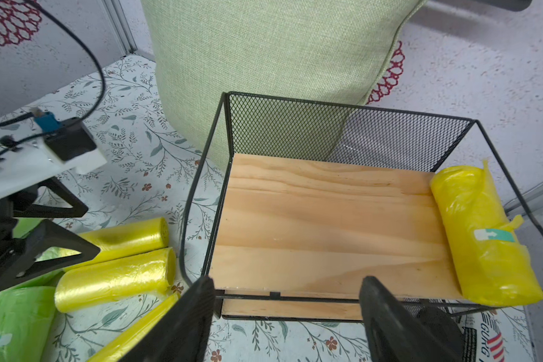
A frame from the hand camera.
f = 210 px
For the fingers to line up with the yellow roll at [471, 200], the hand should shift 19cm right.
The gripper's vertical error to the printed card, expressed in its own frame, is 26cm down.
The TCP must translate sideways to align with the printed card, by 29cm right.
The teal sticker sits 22cm from the gripper's fingertips.
Ignoring sideways offset, the printed card is ahead of the fingertips along the tool axis by 11cm.
The along-axis distance from the fingertips to the yellow roll works out to 13cm.
